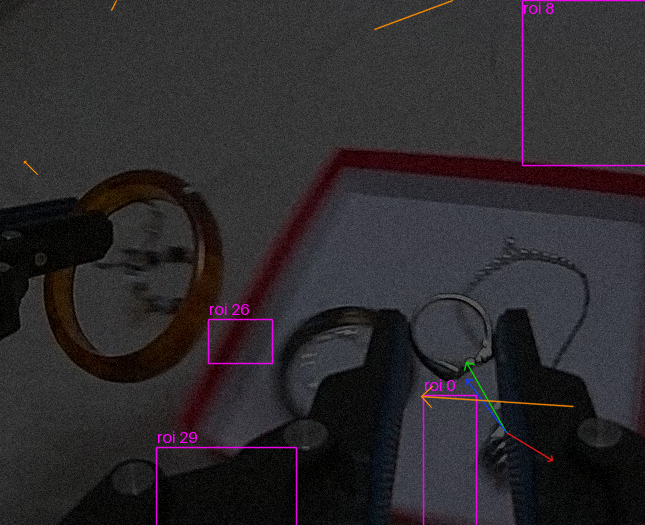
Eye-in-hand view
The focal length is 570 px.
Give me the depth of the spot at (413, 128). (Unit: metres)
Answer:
0.419 m
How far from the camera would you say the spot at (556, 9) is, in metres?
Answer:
0.490 m
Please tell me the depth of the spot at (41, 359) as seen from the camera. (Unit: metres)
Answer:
0.367 m
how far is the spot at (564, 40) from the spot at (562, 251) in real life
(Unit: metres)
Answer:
0.260 m
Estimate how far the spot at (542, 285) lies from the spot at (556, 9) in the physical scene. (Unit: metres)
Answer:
0.347 m
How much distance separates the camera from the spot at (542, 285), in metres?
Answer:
0.292 m
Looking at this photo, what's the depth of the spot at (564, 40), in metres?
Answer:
0.452 m
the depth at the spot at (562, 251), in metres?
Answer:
0.301 m
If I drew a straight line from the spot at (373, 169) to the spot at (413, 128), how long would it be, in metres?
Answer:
0.083 m
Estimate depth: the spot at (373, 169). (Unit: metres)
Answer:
0.358 m
